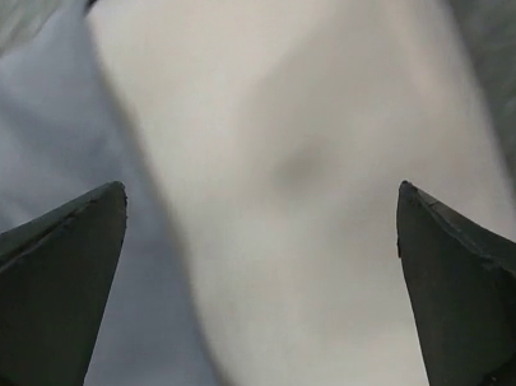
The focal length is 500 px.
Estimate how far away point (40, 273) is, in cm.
9.7
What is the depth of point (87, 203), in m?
0.12
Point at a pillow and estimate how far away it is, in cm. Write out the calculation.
Pixel: (284, 61)
Edge pixels: (173, 218), (481, 101)
Size in the image = √((481 − 173)² + (218 − 101)²) = 329 px
Actual size ≈ 13.0 cm
Depth = focal length × actual size ÷ size in the image = 500 × 13.0 ÷ 329 = 19.8 cm
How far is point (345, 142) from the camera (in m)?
0.18
